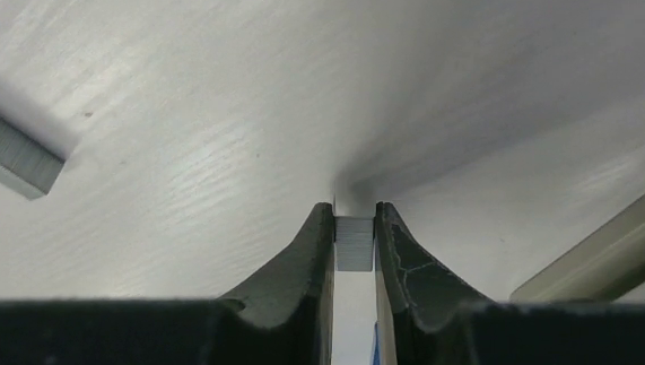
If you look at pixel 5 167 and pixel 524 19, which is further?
pixel 5 167

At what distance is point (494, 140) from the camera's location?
0.13m

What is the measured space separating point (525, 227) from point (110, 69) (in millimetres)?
138

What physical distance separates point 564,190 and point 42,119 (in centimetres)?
15.6

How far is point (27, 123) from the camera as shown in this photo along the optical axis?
0.14 metres

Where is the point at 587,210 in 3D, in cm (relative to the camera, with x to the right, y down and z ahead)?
(8.8, 0.9, 15.5)

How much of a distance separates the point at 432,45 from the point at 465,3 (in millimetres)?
13

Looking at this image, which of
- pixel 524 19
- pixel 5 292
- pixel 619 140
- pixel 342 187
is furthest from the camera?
pixel 5 292

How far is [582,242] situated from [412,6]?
0.381 feet

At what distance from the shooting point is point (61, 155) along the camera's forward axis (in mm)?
154

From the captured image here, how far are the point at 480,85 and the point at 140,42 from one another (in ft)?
0.27

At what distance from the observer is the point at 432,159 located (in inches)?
5.57

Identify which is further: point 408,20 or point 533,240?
point 533,240

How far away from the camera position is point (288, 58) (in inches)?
4.62

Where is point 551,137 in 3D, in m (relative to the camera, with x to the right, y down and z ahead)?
(0.064, -0.013, 0.130)

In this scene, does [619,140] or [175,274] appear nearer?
[619,140]

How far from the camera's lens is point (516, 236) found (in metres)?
0.17

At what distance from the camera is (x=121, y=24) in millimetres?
114

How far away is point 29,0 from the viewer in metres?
0.11

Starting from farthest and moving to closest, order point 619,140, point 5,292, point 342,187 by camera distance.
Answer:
point 5,292 → point 342,187 → point 619,140

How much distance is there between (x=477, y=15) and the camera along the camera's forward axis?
103 mm

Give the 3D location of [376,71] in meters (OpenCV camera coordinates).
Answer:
(0.014, -0.027, 0.118)

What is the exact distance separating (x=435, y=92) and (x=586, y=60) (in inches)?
1.43
